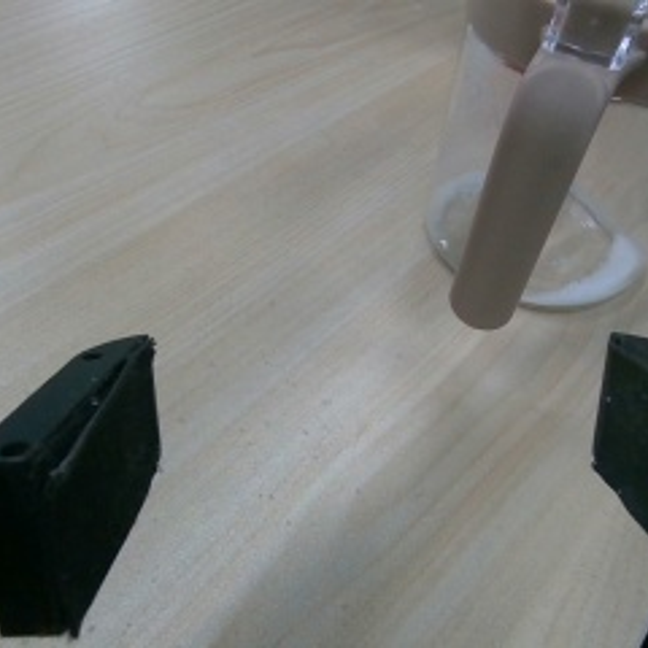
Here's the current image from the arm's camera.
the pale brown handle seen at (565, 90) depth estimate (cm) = 11.7
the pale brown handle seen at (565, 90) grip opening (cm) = 1.7
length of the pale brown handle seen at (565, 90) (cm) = 6.8
